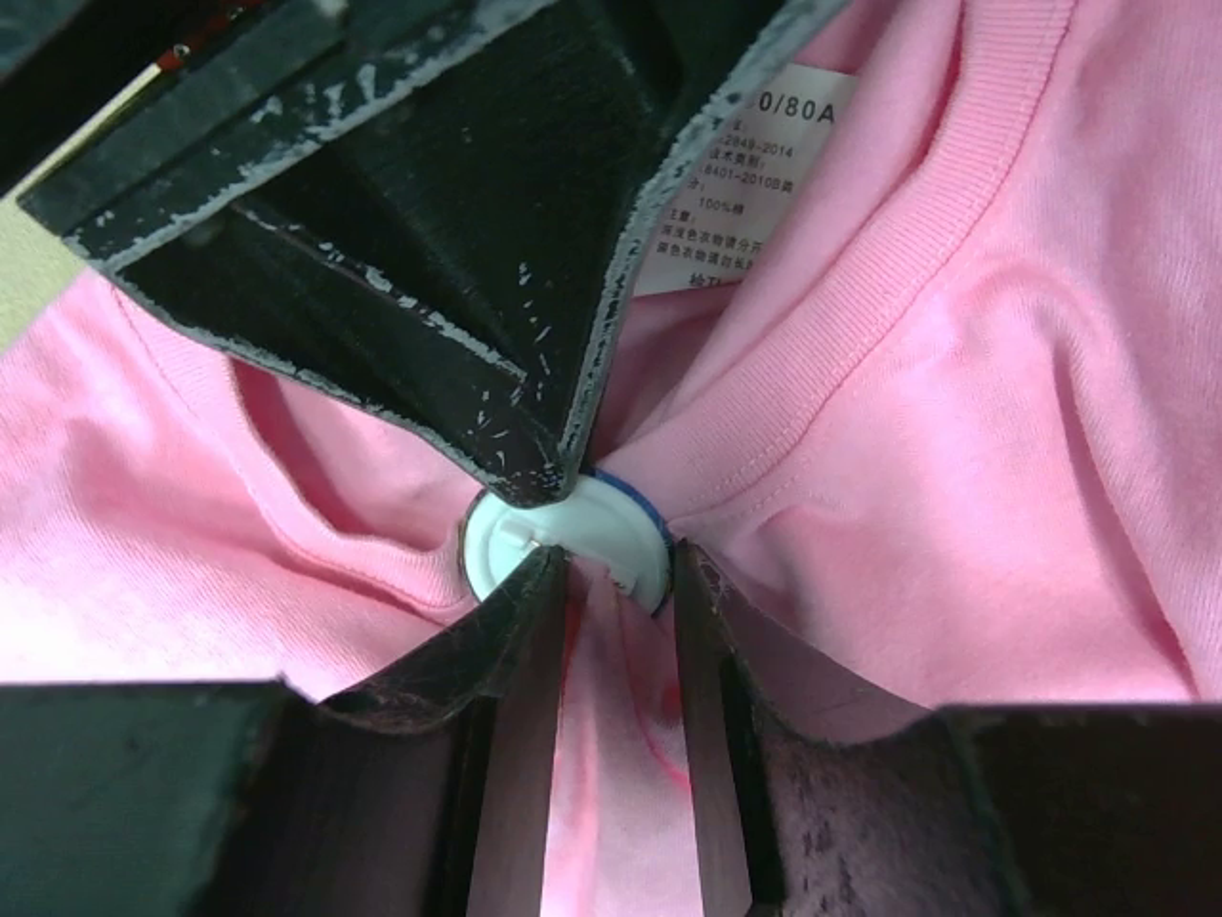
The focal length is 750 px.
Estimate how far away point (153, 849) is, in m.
0.030
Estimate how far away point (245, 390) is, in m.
0.143
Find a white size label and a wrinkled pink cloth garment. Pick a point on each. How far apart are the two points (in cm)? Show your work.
White size label: at (718, 220), depth: about 12.3 cm
Wrinkled pink cloth garment: at (940, 430), depth: about 13.3 cm
Offset across the image: about 5.3 cm
Depth offset = 13.3 - 12.3 = 1.0 cm
Straight-line distance = sqrt(offset across the image^2 + depth offset^2) = sqrt(5.3^2 + 1.0^2) = 5.4 cm
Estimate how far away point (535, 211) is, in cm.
8.5
